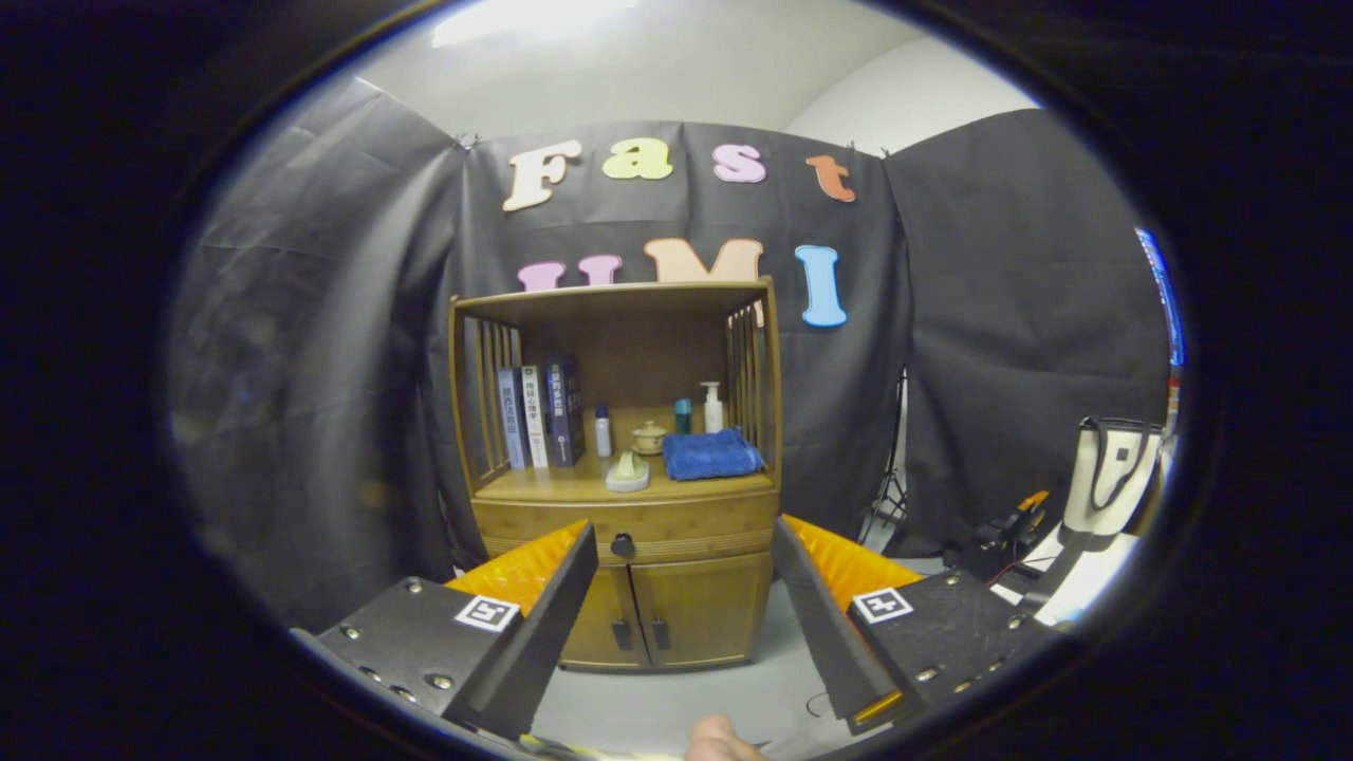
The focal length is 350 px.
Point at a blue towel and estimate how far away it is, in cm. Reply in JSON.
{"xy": [706, 456], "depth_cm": 66.6}
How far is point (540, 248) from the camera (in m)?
0.96
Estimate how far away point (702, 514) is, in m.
0.59
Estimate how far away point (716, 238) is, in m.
1.01
